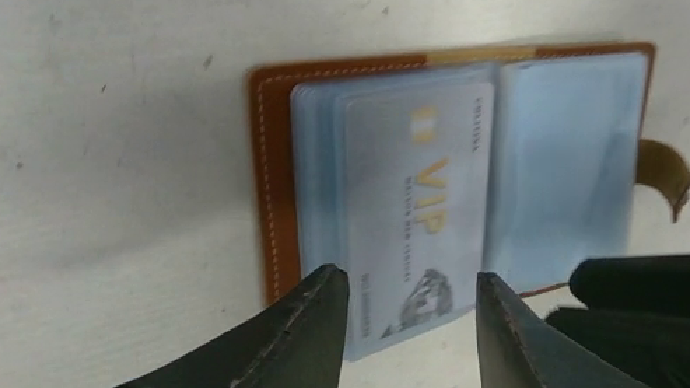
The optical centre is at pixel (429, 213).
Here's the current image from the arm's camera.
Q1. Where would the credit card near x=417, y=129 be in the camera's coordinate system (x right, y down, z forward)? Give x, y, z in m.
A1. (-0.004, -0.026, 0.190)

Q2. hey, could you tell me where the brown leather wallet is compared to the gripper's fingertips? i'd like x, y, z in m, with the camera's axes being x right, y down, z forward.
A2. (0.103, -0.035, 0.105)

